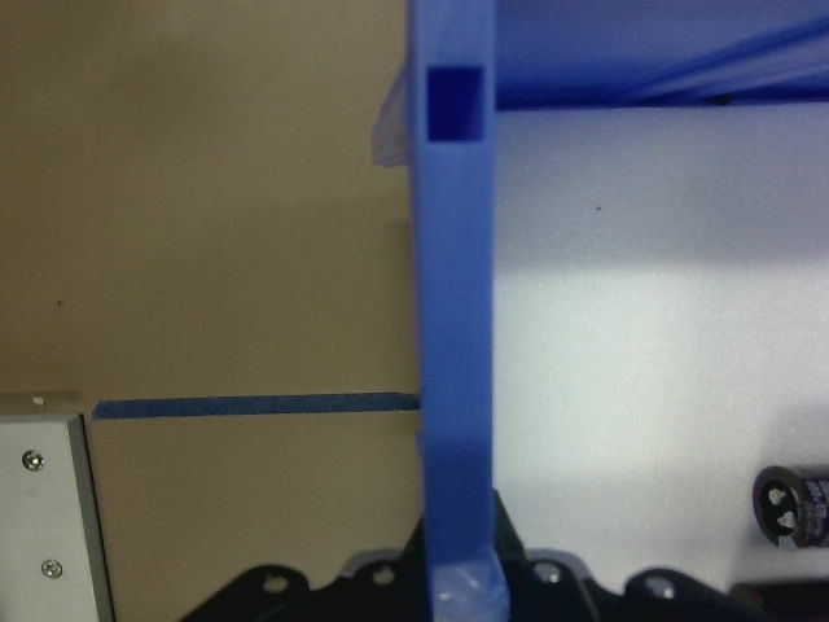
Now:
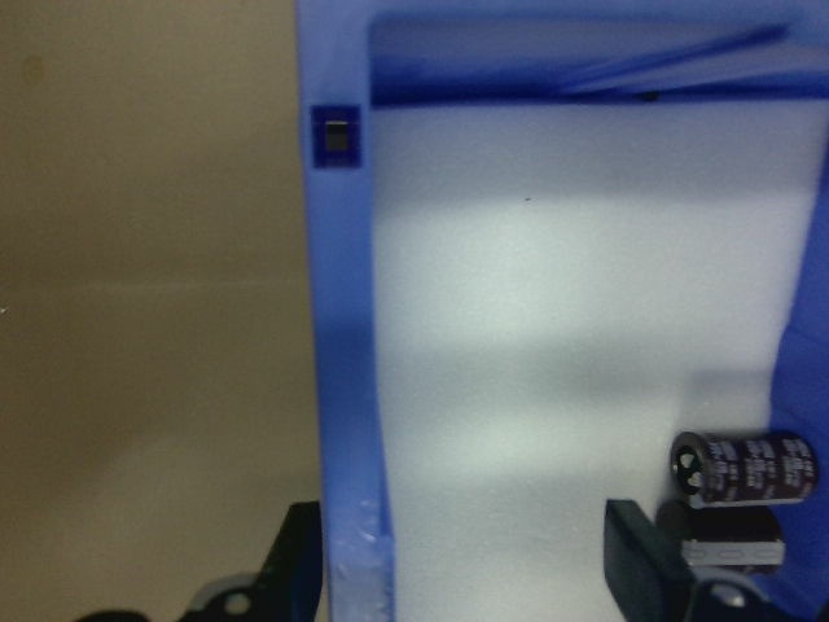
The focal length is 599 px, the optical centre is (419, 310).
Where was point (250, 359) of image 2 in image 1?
out of view
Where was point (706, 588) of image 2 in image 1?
on the gripper
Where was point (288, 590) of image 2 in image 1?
on the gripper
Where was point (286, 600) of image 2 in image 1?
on the gripper
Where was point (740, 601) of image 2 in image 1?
on the gripper
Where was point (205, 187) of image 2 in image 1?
out of view
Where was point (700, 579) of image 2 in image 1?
on the gripper
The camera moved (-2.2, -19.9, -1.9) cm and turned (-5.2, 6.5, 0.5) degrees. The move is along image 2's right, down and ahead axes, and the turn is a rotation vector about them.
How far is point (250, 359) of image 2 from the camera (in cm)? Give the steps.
In image 1: out of view, so can't triangulate
Depth by eye ≈ 24.2 cm
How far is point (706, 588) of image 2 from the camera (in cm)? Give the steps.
In image 1: it moves with the camera, so can't triangulate
Depth by eye ≈ 11.6 cm
